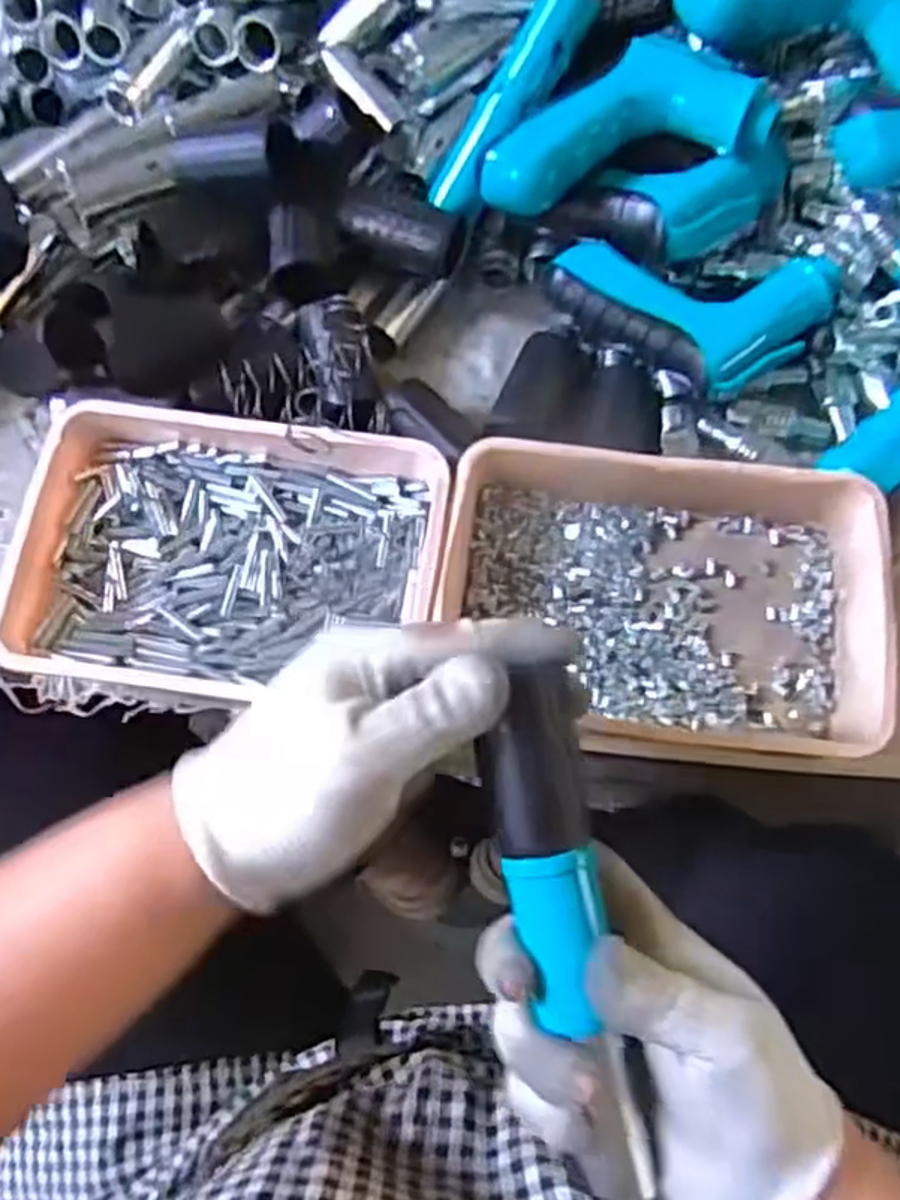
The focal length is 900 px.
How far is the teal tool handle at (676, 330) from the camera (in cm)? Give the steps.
Edges: (548, 290), (833, 313)
Actual size ≈ 14.5 cm
Size in pixels = sqrt((833 - 548)^2 + (313 - 290)^2) = 286 px
Distance from the camera = focal length * actual size / size in pixels = 900 * 14.5 / 286 = 45.6 cm
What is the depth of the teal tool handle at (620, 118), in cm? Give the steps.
Edges: (480, 174), (764, 85)
Actual size ≈ 14.6 cm
Size in pixels = sqrt((764 - 480)^2 + (174 - 85)^2) = 298 px
Distance from the camera = focal length * actual size / size in pixels = 900 * 14.6 / 298 = 44.1 cm
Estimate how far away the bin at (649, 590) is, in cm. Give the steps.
Edges: (438, 584), (897, 631)
Actual size ≈ 21.9 cm
Size in pixels = sqrt((897 - 438)^2 + (631 - 584)^2) = 461 px
Distance from the camera = focal length * actual size / size in pixels = 900 * 21.9 / 461 = 42.8 cm
